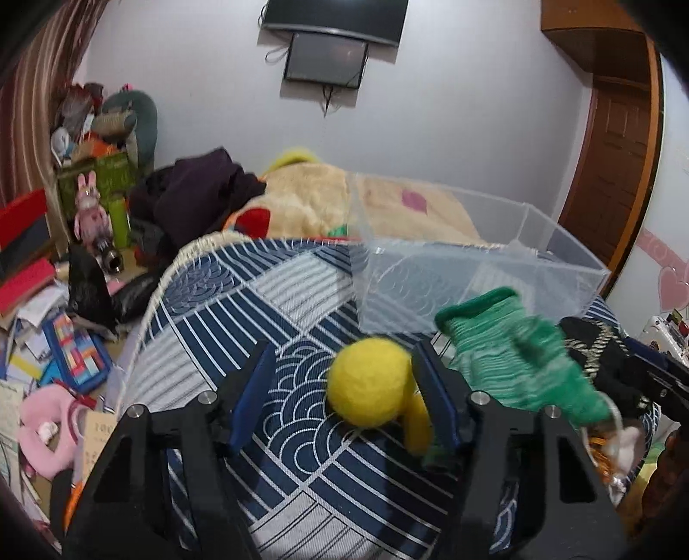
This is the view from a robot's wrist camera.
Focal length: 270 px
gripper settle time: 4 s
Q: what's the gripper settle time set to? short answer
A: 4 s
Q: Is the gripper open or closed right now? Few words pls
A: Open
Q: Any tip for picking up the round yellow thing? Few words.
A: Grip around its middle, squeeze gently
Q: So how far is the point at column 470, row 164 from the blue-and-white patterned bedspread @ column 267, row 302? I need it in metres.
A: 1.744
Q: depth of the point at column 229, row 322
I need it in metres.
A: 0.181
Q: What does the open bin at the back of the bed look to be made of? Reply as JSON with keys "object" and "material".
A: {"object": "open bin", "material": "clear plastic"}
